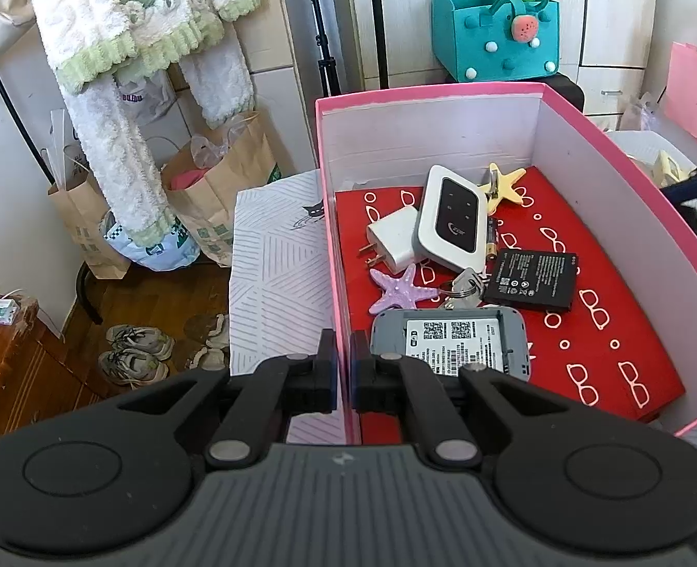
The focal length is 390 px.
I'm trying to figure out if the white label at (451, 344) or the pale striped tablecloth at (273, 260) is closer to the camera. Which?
The white label
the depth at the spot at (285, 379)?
9.1 centimetres
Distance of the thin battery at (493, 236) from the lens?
28.4 centimetres
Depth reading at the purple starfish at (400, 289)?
26.5 centimetres
